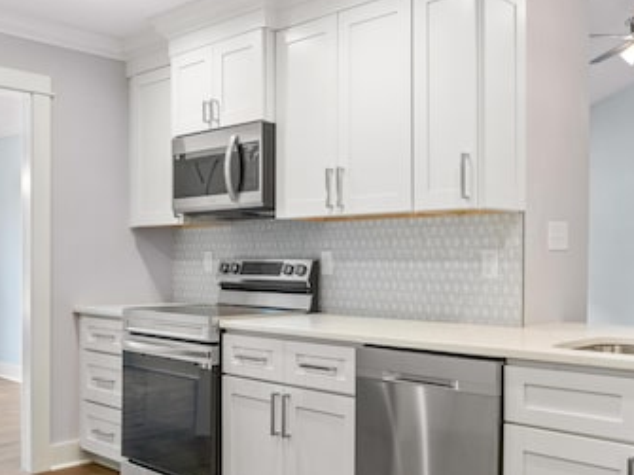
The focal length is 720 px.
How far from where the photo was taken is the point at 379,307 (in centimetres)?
346

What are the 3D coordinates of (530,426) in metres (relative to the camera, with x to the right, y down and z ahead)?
(0.65, 0.58, 2.12)

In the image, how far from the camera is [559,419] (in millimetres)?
2045

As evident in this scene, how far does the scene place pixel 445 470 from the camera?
2322 millimetres

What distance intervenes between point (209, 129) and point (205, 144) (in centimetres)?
8

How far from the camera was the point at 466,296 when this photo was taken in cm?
308

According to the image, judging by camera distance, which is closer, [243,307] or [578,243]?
[578,243]

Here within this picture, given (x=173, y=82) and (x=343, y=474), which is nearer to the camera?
(x=343, y=474)

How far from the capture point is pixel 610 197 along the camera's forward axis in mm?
8390

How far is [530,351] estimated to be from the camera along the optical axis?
6.94ft

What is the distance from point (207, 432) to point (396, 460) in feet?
3.54

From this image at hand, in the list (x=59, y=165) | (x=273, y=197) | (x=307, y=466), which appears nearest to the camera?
(x=307, y=466)

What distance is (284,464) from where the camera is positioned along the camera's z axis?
293 centimetres

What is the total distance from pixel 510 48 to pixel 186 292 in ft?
8.81

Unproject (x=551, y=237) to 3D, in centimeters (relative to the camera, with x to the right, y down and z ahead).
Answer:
(102, 0, 303)

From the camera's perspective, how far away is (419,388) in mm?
2400

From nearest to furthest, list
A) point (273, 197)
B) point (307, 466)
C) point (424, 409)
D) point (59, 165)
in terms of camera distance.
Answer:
point (424, 409), point (307, 466), point (273, 197), point (59, 165)

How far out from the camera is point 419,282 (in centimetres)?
328

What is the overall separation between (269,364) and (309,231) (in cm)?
102

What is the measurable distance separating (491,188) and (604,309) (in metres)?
6.47

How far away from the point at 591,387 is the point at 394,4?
1.80 metres

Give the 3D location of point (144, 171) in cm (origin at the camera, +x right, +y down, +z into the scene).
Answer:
(-101, -39, 449)

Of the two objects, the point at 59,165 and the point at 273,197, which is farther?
the point at 59,165
